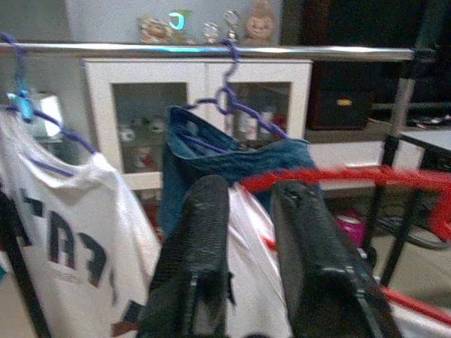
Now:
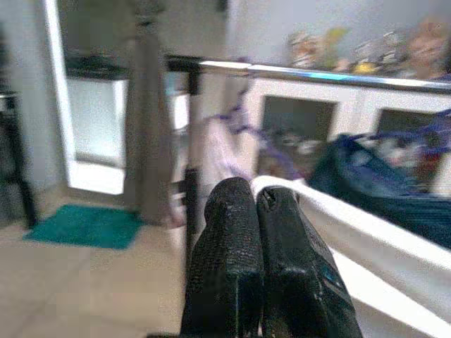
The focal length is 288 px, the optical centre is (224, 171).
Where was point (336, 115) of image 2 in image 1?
[190, 94]
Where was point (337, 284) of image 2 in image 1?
on the gripper
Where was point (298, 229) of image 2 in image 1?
on the gripper
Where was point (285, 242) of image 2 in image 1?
on the gripper
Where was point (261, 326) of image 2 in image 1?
on the gripper
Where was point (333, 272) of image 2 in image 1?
on the gripper
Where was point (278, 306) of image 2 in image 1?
on the gripper
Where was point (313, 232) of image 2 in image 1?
on the gripper
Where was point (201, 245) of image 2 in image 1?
on the gripper
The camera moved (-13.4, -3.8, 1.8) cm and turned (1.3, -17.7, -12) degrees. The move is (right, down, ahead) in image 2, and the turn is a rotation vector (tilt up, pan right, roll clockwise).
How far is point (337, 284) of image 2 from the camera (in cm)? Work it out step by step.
Match in image 1: it moves with the camera, so can't triangulate
Estimated depth: about 6.2 cm
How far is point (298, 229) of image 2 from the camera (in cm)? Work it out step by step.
Match in image 1: it moves with the camera, so can't triangulate
Estimated depth: about 7.0 cm
